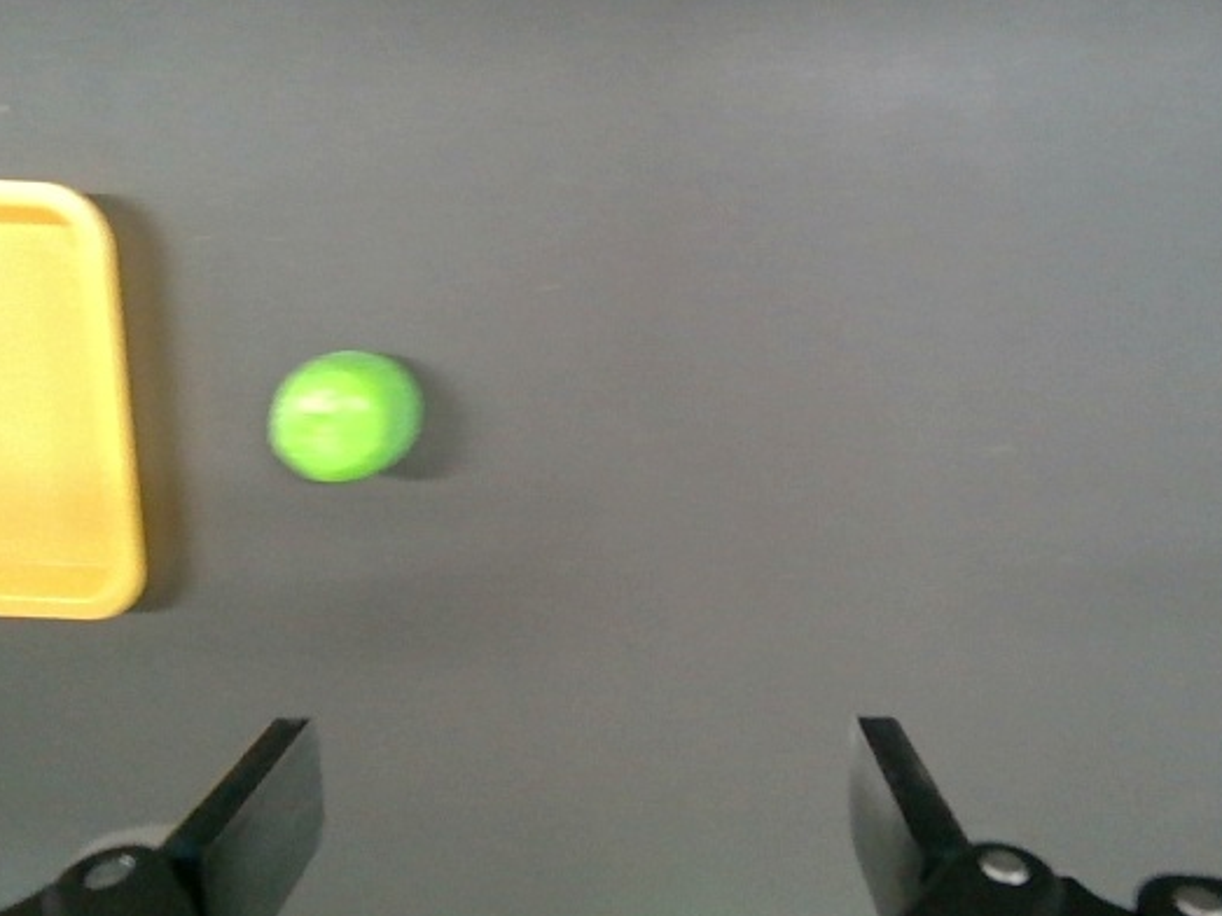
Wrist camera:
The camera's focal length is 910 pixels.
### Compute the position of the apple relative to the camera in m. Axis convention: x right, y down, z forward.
(-0.153, -0.009, 0.488)

